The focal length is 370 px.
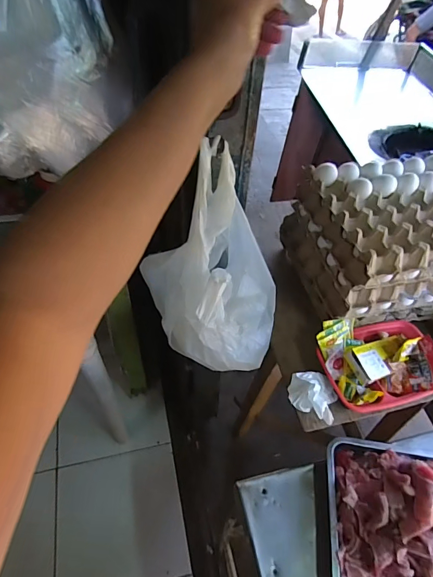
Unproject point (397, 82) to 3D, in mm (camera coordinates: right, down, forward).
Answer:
(883, -1004, 1819)

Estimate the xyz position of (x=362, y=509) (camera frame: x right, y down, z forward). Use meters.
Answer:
(0.242, 0.366, 0.619)

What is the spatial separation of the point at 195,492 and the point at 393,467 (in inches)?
32.13

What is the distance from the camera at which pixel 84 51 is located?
18.07 inches

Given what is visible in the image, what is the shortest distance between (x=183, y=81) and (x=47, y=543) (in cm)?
132.4

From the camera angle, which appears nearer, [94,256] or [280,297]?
[94,256]

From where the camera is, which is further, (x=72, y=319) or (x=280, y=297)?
(x=280, y=297)

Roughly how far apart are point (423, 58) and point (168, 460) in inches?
81.49

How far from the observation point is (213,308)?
0.590 metres

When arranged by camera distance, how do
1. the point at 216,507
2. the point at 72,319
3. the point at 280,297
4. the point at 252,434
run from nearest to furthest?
the point at 72,319 → the point at 280,297 → the point at 216,507 → the point at 252,434

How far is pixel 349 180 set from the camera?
0.693 metres

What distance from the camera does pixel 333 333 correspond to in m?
0.667

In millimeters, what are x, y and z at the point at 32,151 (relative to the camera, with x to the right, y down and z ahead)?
(-256, -190, 516)

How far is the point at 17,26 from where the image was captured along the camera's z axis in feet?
1.359

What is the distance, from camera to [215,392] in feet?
4.333

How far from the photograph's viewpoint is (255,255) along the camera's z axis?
0.679m

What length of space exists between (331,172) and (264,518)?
0.635 m

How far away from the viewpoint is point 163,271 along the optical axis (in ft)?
2.113

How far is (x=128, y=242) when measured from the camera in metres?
0.271

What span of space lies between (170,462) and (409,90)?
1.981m

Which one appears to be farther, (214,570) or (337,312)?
(214,570)

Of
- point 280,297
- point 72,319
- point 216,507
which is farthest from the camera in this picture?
point 216,507

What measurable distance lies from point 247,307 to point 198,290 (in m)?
0.129
